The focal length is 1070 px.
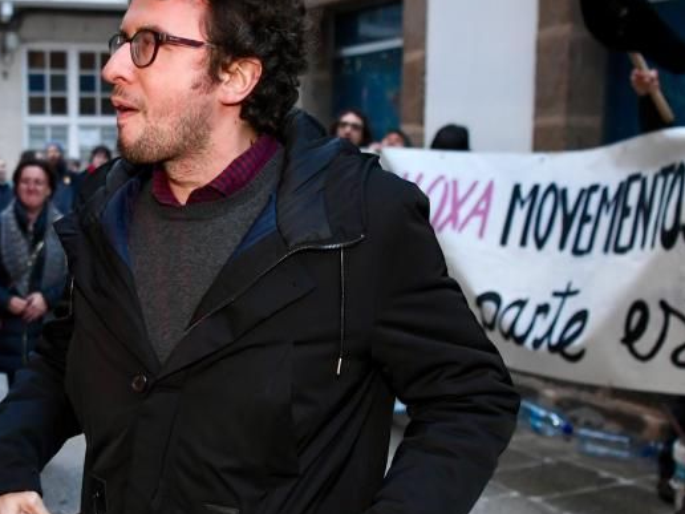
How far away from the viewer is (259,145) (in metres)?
2.04

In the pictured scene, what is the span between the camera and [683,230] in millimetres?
4918

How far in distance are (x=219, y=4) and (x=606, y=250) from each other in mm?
3647

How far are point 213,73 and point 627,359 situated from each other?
11.6 ft

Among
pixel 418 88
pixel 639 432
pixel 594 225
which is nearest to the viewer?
pixel 594 225

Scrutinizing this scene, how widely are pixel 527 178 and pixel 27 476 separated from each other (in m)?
4.32

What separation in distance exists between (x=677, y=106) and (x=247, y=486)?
545 centimetres

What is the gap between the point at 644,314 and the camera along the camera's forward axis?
16.4 feet

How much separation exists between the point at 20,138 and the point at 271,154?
723 inches

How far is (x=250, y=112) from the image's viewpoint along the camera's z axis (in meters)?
2.04

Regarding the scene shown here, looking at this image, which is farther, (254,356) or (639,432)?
(639,432)

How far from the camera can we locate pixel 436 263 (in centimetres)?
185

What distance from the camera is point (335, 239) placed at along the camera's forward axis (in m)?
1.78

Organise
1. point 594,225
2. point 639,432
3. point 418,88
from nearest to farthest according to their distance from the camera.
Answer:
1. point 594,225
2. point 639,432
3. point 418,88

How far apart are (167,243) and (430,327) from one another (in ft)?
1.65

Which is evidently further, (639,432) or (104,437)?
(639,432)

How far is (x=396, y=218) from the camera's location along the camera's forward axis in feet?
6.00

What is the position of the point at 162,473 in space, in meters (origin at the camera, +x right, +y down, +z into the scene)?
(-0.30, 0.36, 1.75)

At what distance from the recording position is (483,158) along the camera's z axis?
244 inches

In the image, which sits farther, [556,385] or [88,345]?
[556,385]

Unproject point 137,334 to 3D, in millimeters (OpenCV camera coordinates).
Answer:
(-348, 130, 1798)

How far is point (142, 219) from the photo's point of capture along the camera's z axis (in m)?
2.00

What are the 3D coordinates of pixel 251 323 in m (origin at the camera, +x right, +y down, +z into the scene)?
(-0.15, 0.11, 1.76)
